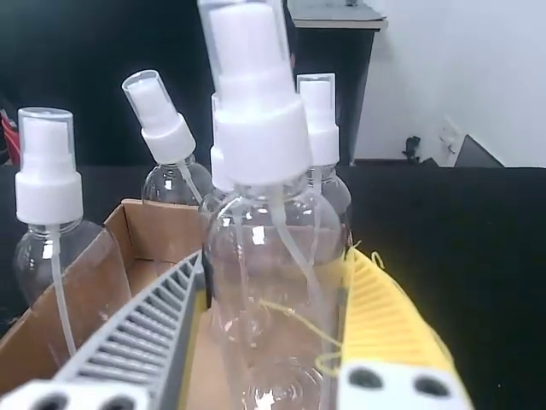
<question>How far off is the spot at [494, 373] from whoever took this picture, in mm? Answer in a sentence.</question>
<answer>The photo places the spot at [494, 373] at a depth of 239 millimeters.</answer>
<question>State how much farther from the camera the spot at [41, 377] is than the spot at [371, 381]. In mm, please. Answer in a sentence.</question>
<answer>The difference in camera distance, the spot at [41, 377] minus the spot at [371, 381], is 123 millimeters.</answer>
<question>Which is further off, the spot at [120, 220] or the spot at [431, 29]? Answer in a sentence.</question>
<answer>Ranking the spot at [120, 220] and the spot at [431, 29] by depth, the farther comes out as the spot at [431, 29].</answer>
